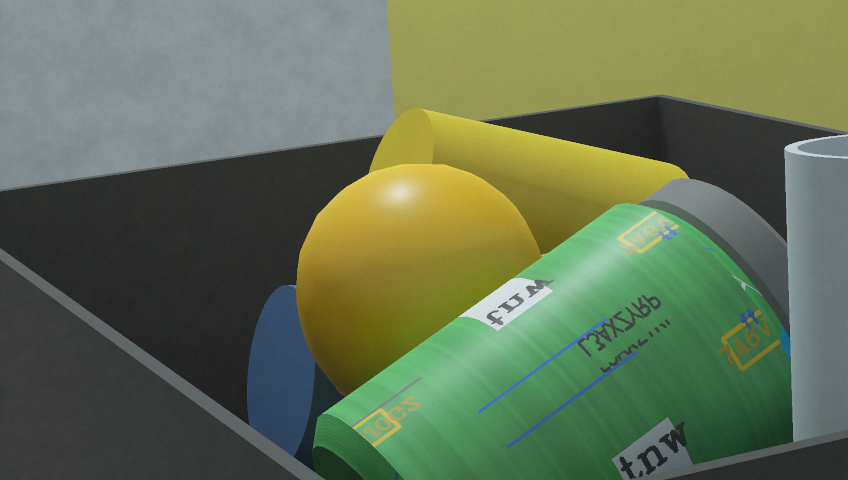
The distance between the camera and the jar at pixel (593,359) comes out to 53 cm.
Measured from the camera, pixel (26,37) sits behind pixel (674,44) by 148 cm.
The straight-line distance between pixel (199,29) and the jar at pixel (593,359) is 271 cm.
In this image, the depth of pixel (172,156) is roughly 323 cm.
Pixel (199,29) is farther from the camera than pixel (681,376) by 266 cm.
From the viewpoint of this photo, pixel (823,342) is 49 cm away.
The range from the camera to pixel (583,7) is 172 cm.
